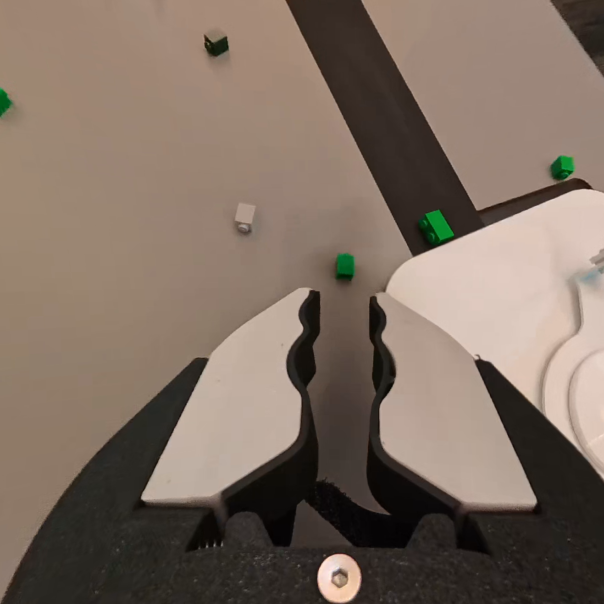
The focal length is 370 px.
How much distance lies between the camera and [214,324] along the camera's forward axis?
0.563 feet

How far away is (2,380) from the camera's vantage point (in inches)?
6.32

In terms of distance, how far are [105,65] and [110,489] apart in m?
0.226

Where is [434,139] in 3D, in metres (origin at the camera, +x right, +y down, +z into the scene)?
(0.079, -0.094, 0.213)

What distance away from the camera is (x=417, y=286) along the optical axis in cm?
17.7

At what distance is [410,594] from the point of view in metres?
0.044

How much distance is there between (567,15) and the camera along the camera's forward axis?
4.178 feet

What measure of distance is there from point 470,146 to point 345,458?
0.614ft

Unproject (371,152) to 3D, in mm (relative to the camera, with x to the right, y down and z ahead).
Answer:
(41, -82, 207)

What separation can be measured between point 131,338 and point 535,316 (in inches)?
7.51

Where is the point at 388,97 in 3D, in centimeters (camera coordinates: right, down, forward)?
(5.3, -12.0, 22.1)

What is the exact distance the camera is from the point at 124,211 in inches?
7.41

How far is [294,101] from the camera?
0.707ft

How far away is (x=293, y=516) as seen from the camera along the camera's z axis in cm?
14.5

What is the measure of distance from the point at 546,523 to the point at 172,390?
7.7 cm

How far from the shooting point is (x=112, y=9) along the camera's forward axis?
0.749 ft
